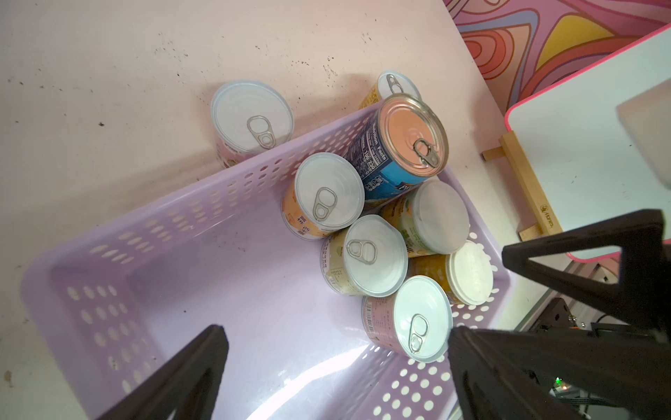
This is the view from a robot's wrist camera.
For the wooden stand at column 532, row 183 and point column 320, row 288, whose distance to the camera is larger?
the wooden stand at column 532, row 183

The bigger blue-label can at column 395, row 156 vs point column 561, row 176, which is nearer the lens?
the bigger blue-label can at column 395, row 156

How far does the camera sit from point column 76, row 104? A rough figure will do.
218 mm

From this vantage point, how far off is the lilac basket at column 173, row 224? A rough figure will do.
182 mm

